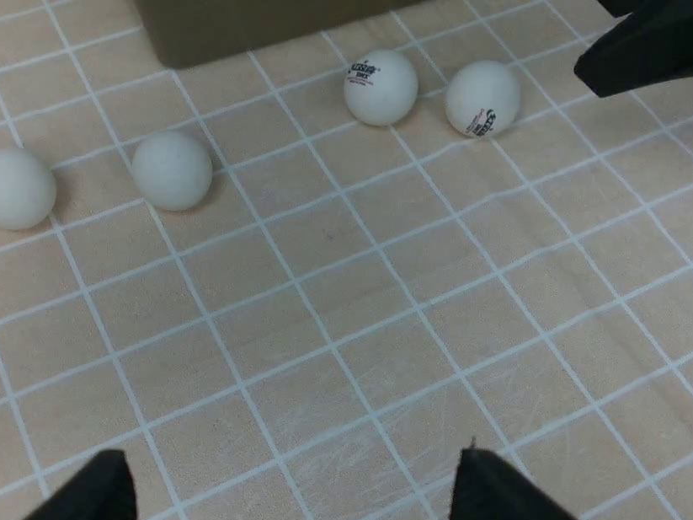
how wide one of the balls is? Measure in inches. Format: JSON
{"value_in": 1.6}
